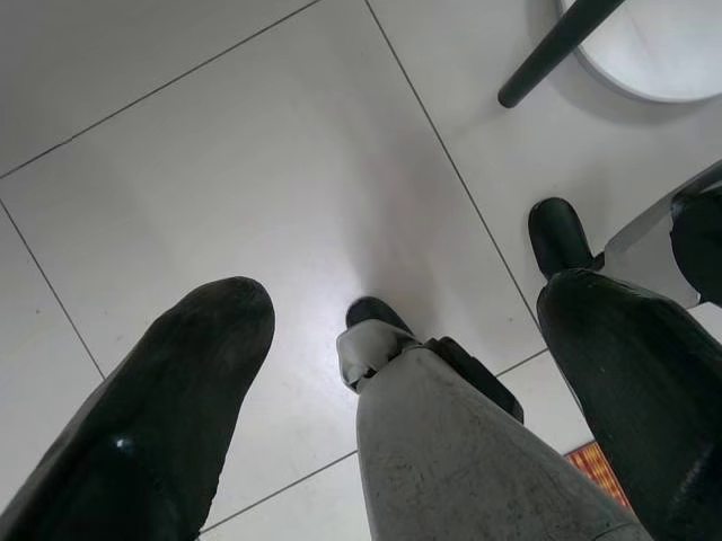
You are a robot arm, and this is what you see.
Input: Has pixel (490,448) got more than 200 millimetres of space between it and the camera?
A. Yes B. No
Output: B. No
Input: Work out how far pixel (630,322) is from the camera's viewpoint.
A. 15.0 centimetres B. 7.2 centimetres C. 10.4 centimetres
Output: B. 7.2 centimetres
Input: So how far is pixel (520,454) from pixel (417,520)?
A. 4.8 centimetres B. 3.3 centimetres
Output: B. 3.3 centimetres
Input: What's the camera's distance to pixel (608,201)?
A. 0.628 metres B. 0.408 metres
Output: A. 0.628 metres
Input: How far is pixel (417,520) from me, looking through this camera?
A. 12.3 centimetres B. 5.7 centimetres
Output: A. 12.3 centimetres
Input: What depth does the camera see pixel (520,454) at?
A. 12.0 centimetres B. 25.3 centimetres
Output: A. 12.0 centimetres
